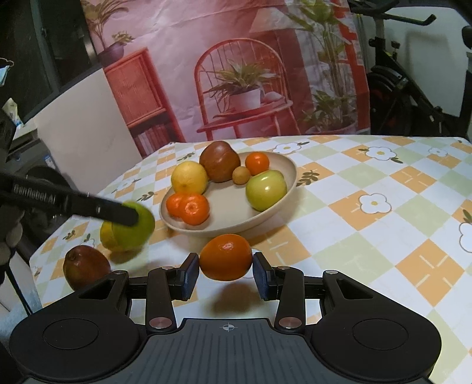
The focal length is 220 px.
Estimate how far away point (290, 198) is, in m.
0.27
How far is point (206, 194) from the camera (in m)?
0.33
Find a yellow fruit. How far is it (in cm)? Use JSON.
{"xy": [189, 177], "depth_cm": 30.4}
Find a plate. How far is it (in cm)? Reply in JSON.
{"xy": [232, 215], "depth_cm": 27.2}
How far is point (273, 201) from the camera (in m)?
0.23
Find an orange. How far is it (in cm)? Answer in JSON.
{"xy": [227, 258], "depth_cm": 13.6}
